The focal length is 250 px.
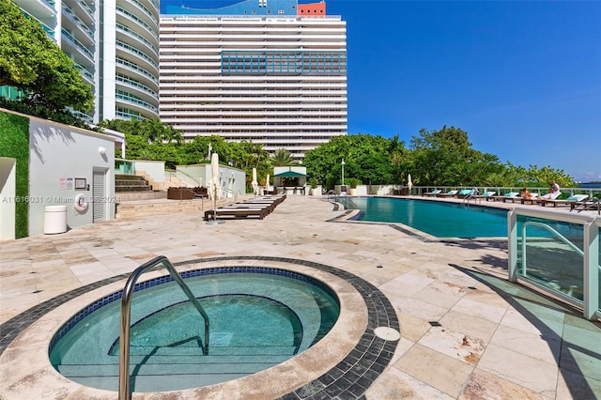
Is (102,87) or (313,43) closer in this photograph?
(102,87)

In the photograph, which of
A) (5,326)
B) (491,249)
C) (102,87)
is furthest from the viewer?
(102,87)

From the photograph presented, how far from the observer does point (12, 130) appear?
6.94 metres

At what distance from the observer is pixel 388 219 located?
1253 cm

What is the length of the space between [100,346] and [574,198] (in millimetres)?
20357

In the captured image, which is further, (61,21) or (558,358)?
(61,21)

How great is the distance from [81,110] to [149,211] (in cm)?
568

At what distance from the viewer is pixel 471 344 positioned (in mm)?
2309

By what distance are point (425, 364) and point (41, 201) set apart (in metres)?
10.8

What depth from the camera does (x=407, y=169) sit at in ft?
97.3

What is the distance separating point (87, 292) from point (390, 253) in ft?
17.2

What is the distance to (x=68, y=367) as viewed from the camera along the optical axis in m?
2.29

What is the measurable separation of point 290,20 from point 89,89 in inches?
3247

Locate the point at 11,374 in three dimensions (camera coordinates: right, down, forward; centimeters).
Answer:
(-214, 129, 188)

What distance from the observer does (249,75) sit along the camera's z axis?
74.6 metres

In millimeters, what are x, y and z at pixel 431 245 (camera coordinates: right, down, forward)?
(3245, 1128, 6293)

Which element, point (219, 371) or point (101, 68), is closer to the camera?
point (219, 371)

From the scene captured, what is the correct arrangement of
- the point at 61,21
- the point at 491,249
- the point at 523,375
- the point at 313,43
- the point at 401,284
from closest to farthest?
the point at 523,375 → the point at 401,284 → the point at 491,249 → the point at 61,21 → the point at 313,43

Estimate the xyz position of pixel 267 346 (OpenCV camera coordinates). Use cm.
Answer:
(-36, 157, 274)

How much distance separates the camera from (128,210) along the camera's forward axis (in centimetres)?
1144

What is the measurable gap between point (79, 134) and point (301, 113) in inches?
2786

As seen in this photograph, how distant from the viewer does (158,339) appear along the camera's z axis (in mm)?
2898

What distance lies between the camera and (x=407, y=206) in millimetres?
19188
